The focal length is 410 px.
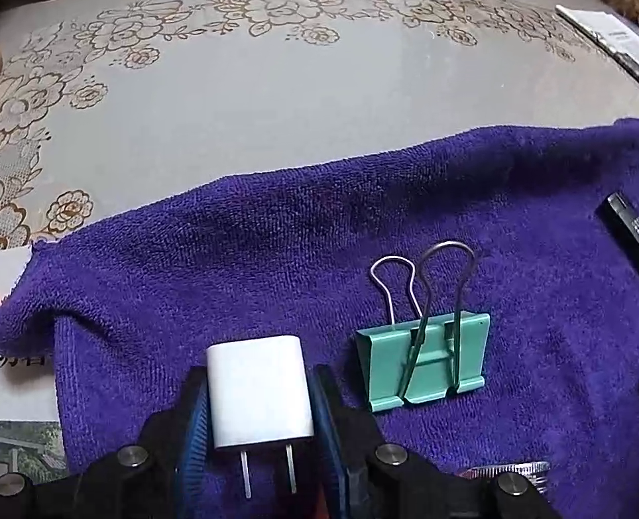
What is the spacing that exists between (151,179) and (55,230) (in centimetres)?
5.0

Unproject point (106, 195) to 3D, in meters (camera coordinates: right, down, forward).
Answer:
(-0.095, -0.030, 0.164)

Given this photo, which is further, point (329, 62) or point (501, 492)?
point (329, 62)

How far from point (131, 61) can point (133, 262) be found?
0.176 meters

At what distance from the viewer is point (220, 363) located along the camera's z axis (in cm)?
10.3

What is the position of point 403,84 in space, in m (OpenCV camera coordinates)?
(0.051, -0.100, 0.218)

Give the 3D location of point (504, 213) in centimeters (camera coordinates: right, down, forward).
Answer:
(8.2, -2.0, 16.5)

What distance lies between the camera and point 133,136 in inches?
7.20

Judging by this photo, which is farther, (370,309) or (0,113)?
(0,113)

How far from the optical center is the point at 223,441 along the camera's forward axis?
0.093m

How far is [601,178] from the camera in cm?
17.7

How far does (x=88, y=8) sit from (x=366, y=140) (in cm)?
147.2

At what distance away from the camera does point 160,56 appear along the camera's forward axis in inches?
8.66

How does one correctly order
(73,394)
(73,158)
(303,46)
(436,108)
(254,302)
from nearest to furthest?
1. (73,394)
2. (254,302)
3. (73,158)
4. (436,108)
5. (303,46)

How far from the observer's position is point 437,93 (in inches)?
8.55

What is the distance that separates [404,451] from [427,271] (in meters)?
0.081

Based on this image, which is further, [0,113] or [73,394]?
[0,113]

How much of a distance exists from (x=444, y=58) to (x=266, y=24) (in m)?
0.120

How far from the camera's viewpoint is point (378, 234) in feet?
0.484

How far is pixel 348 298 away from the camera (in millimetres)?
139

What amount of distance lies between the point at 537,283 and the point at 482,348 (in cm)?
5.1

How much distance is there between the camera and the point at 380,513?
67mm

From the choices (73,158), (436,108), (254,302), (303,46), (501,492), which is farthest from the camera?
(303,46)
